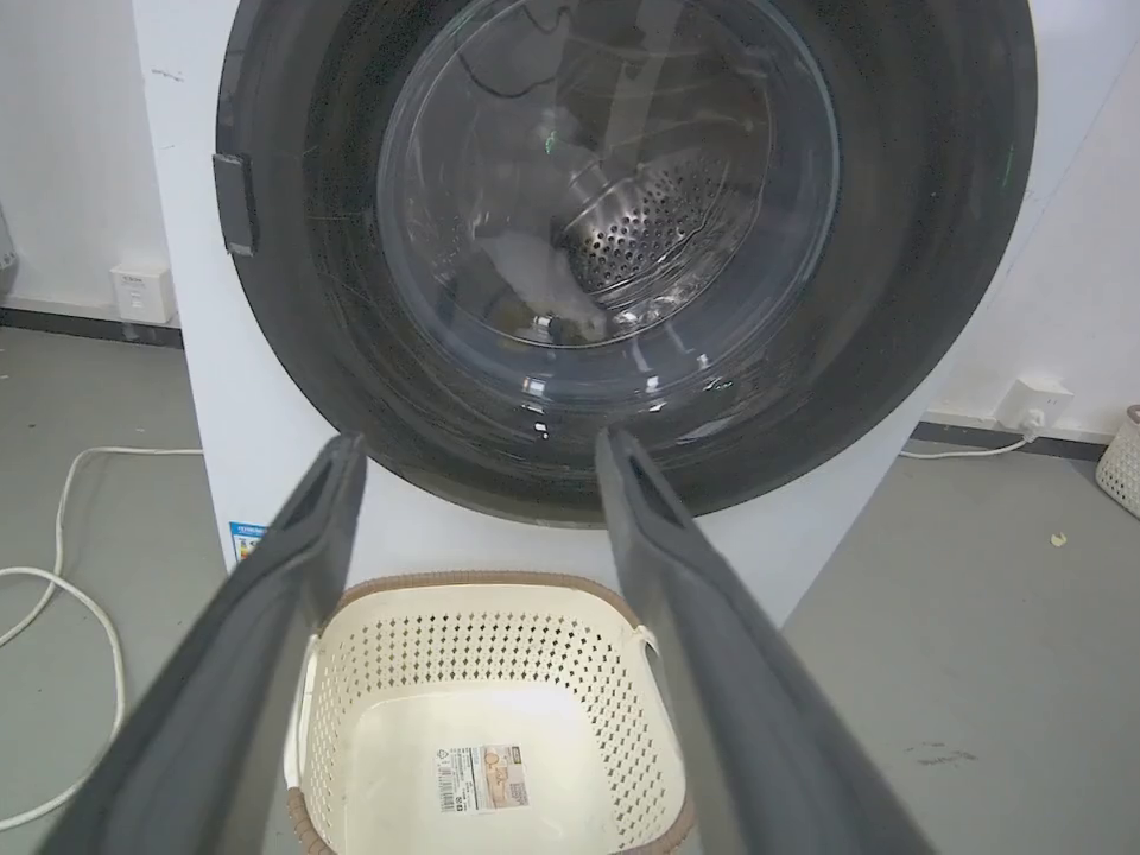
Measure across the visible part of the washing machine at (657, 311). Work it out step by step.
Real size: about 56.0 cm
Edge pixels: (179, 311), (980, 311)
Apparent size = 980 - 179 = 801 px
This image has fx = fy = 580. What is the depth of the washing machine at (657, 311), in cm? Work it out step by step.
Depth = focal length * real size / apparent size = 580 * 56.0 / 801 = 40.5 cm
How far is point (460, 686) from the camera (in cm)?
60.2
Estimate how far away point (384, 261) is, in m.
0.431
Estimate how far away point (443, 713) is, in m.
0.585
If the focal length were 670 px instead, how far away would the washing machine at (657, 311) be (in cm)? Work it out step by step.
Depth = focal length * real size / apparent size = 670 * 56.0 / 801 = 46.8 cm
